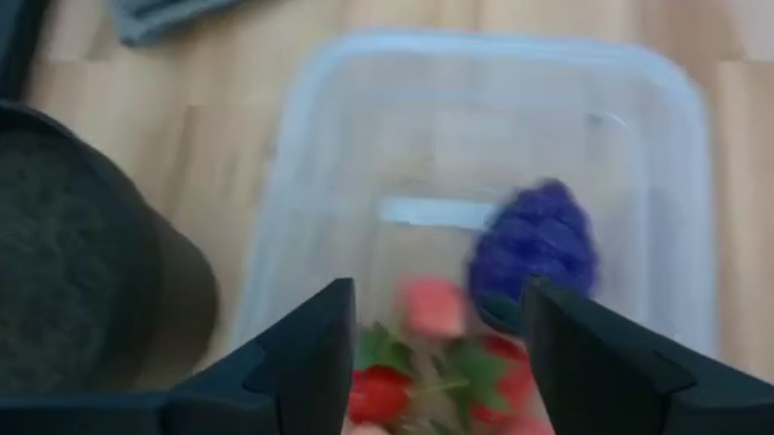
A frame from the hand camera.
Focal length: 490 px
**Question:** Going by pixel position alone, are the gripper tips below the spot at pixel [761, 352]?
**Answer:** No.

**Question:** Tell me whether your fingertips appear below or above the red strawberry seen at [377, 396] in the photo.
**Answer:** In the photo, the fingertips are above the red strawberry seen at [377, 396].

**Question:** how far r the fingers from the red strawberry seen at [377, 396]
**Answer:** It's 84 mm.

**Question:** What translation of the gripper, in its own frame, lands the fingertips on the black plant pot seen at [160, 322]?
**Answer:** To get to the black plant pot: 86 mm left, 34 mm down and 42 mm forward.

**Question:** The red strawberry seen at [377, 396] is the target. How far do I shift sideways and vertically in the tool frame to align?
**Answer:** In the gripper's frame, pointing the fingers straight at the red strawberry seen at [377, 396] calls for a shift of 15 mm left and 68 mm down.

